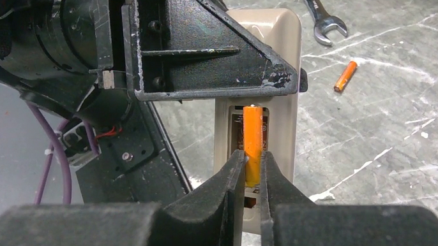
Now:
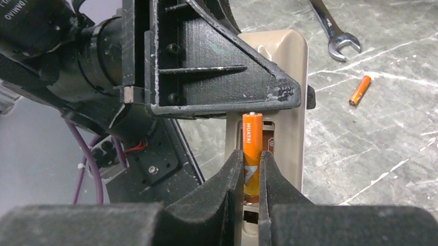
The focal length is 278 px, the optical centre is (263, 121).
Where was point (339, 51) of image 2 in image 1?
[326, 35]
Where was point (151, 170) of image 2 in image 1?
[124, 157]
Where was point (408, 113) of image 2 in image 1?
[393, 100]
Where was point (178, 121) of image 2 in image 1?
[155, 105]
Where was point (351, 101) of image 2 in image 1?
[336, 87]
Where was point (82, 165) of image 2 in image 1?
[49, 151]
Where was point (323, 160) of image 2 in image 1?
[306, 147]
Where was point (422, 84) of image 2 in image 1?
[408, 71]
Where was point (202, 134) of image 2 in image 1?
[180, 119]
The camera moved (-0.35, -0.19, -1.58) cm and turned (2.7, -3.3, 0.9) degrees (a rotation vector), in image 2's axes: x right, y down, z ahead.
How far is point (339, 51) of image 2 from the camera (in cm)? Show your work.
Same point in image 1: (326, 35)
Lens distortion: small
Without the rotation = (326, 35) rotated by (-2.7, 3.3, -0.9) degrees = (341, 47)
Disparity in y = 47 − 51 = -4 px, too small to triangulate
Estimated depth ≈ 40.0 cm
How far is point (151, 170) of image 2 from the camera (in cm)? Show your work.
Same point in image 1: (124, 157)
Lens distortion: small
Without the rotation = (124, 157) rotated by (-2.7, 3.3, -0.9) degrees = (143, 171)
Disparity in x = 143 − 151 = -8 px, too small to triangulate
Estimated depth ≈ 38.6 cm
